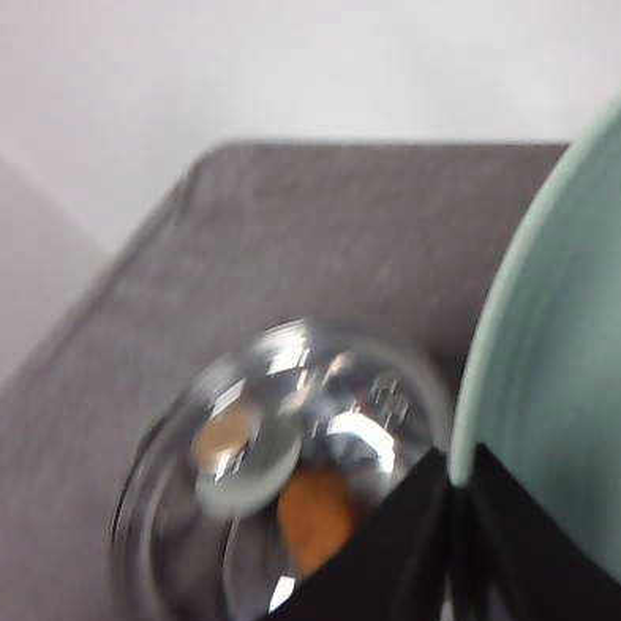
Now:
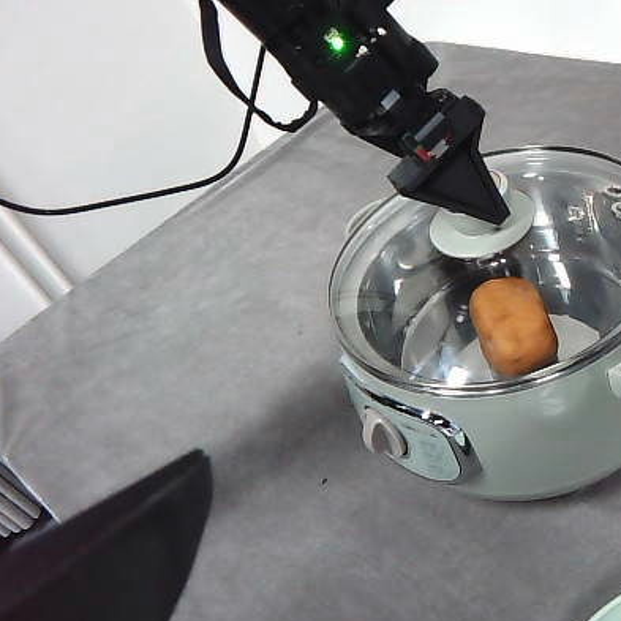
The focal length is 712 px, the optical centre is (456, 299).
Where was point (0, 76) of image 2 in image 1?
out of view
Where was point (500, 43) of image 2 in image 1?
[301, 132]
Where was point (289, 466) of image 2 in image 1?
out of view
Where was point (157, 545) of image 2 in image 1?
on the gripper
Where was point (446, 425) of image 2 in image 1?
out of view
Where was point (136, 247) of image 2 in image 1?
out of view
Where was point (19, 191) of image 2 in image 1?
out of view
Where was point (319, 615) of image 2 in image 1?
out of view
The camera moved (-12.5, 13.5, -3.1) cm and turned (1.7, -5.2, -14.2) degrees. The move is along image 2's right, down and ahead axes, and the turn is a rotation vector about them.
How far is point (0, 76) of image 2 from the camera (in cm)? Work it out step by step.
Same point in image 1: out of view, so can't triangulate
Estimated depth ≈ 127.8 cm
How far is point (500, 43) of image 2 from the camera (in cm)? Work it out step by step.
Same point in image 1: (301, 132)
Lens distortion: small
Corrected for the turn = (301, 132) rotated by (-1.7, 5.2, 14.2) degrees = (410, 132)
Shift in x = 410 - 500 = -90 px
Pixels from centre = 410 - 456 = -46 px
Depth = (focal length × move right - pixels from centre × move ahead) / shift = (712 × (-12.5) - (-46) × (-3.1)) / (-90) = (-8900 - 142.6) / (-90) = -9042.6 / (-90) = 100.5 cm
